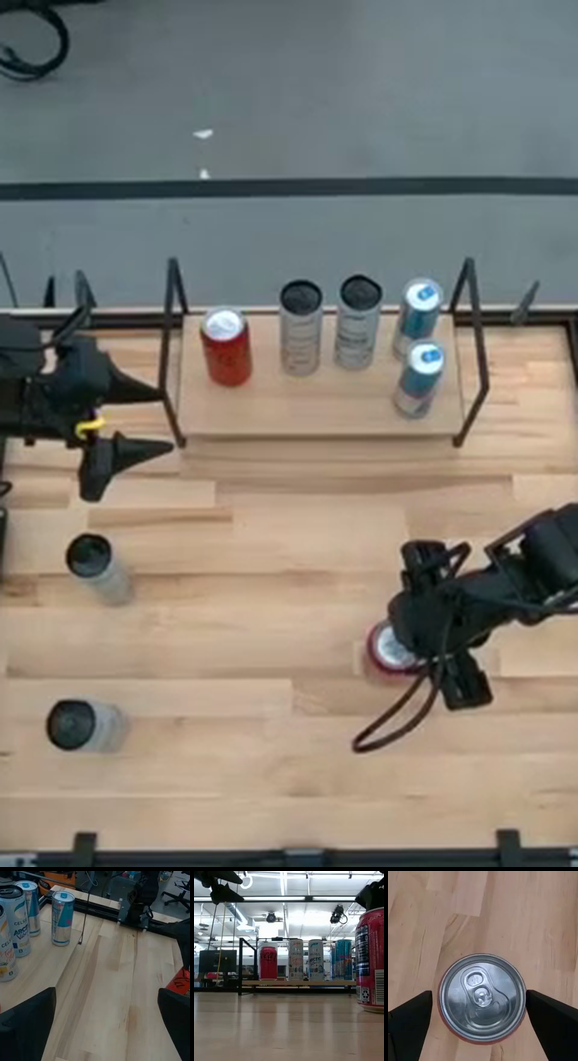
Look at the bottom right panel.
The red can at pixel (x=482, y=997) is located 0.6 cm from the end effector's fingertips.
